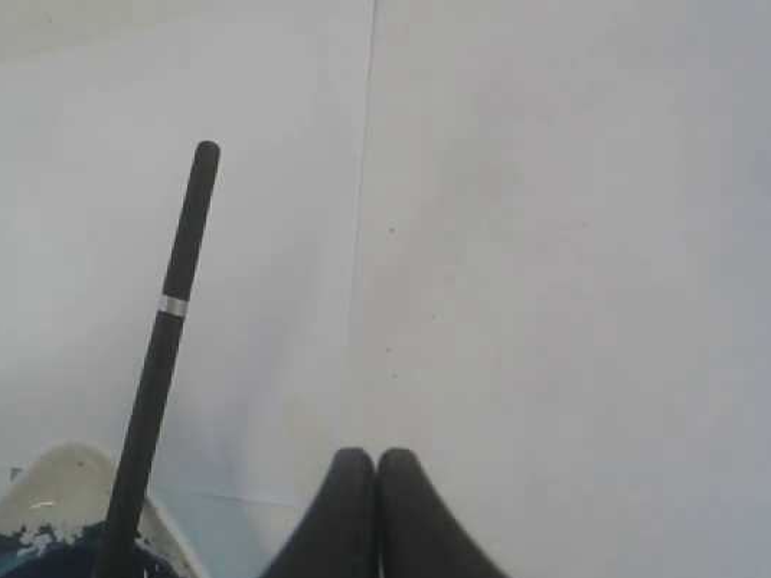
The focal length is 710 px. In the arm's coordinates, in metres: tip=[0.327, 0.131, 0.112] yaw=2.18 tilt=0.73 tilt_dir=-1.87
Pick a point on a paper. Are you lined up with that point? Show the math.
Paper: pixel (43, 193)
Going straight down, the gripper lands at: (533, 493)
Gap right in the picture ≈ -0.241 m
Gap up in the picture ≈ 0.135 m
Picture right, in the arm's axes = (cos(yaw), sin(yaw)) = (cos(2.18), sin(2.18)) = (-0.572, 0.820)
Picture up, in the arm's axes = (-sin(yaw), cos(yaw)) = (-0.820, -0.572)
Move = gap right × picture right + gap up × picture up = -0.241 × (-0.572, 0.820) + 0.135 × (-0.820, -0.572) = (0.027, -0.275) m
Target = tip + move = (0.327, 0.131) + (0.027, -0.275) = (0.354, -0.144) m
Distance to move = √(0.027² + (-0.275)²) = 0.276 m
Lined up (within 0.02 m)? 0.276 ≥ 0.02, so no
